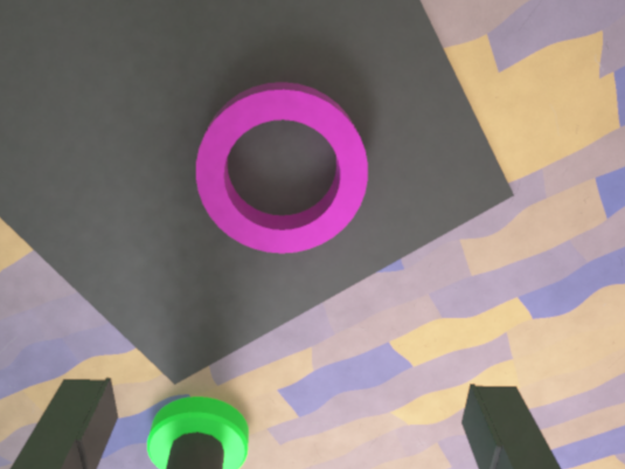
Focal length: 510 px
**Question:** Can you tell if the surface at (408, 181) is more than 90 cm away from the camera?
**Answer:** nope

**Question:** The surface at (527, 282) is how far from the surface at (21, 96) (cm)?
**Answer:** approximately 38.9 cm

**Question:** Give the 3D distance separating the surface at (44, 159) and the surface at (408, 181). (in cm)
**Answer:** approximately 25.0 cm

**Question:** Tell me how far it is between the surface at (595, 209) and the surface at (171, 377). (in cm)
**Answer:** approximately 36.4 cm

